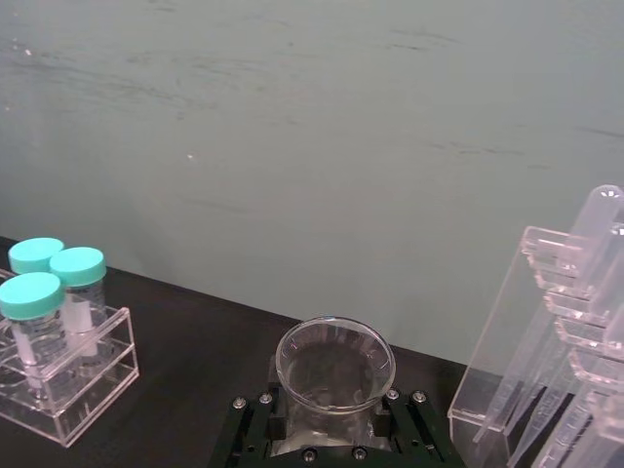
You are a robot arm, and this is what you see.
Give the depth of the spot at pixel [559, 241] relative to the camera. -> Somewhere near 23.9 cm.
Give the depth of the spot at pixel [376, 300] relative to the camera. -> Somewhere near 71.7 cm.
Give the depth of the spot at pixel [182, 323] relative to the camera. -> Somewhere near 40.2 cm.
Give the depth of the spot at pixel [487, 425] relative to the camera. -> Somewhere near 31.7 cm.
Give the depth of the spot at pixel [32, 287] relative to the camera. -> Somewhere near 24.1 cm.
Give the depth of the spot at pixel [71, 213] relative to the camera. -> Somewhere near 82.9 cm.
